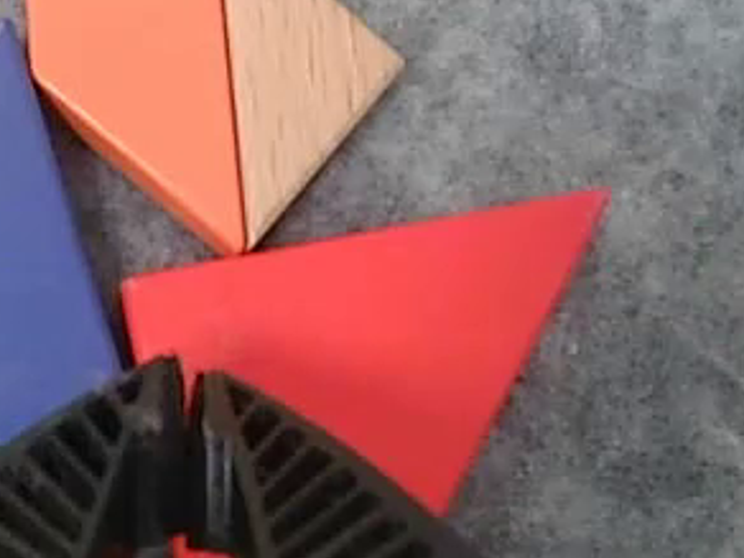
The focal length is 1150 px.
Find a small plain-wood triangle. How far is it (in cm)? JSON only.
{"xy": [309, 70], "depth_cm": 15.6}
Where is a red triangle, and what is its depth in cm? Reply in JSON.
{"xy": [393, 337], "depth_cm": 14.8}
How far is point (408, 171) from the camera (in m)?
0.161
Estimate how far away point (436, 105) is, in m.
0.164
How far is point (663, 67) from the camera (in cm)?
17.2
